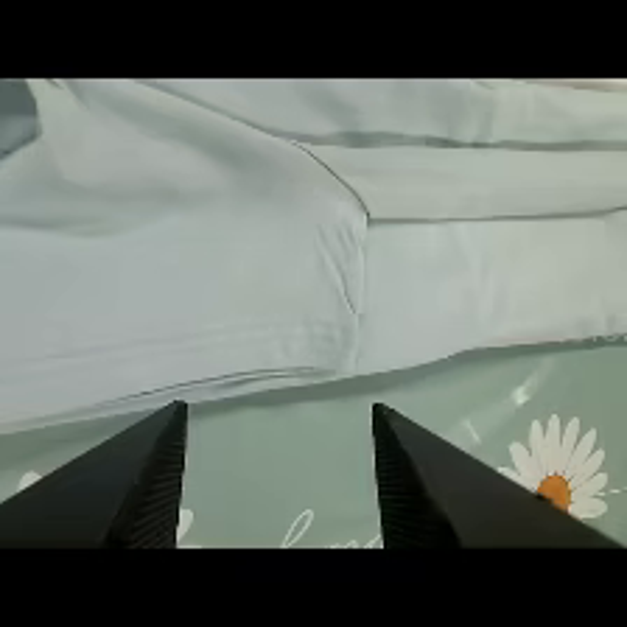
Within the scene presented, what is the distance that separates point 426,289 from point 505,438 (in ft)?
0.378

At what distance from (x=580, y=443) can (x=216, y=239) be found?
30.1 centimetres

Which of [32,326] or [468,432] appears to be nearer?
[32,326]

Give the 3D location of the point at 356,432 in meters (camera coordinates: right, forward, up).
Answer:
(0.035, 0.368, -0.059)

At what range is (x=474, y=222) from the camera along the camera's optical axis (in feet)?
1.322

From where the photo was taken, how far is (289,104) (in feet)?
1.103

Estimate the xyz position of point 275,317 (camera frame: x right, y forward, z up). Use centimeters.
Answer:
(-0.8, 33.9, 0.3)

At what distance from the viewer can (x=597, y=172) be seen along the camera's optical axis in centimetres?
45.6

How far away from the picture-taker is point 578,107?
44.3cm

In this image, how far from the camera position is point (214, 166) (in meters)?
0.318

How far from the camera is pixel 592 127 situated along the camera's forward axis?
451 millimetres

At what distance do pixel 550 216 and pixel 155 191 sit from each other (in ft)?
0.866

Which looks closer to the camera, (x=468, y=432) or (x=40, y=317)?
(x=40, y=317)

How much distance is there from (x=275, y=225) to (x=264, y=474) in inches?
4.95

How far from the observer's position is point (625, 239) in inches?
18.68

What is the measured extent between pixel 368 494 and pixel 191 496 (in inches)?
4.14

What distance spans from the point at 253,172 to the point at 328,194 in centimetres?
4.5

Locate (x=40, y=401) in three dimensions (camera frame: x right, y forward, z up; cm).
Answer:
(-10.6, 28.4, -3.3)

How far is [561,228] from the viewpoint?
1.448 ft

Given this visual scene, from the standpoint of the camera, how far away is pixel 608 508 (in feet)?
1.579
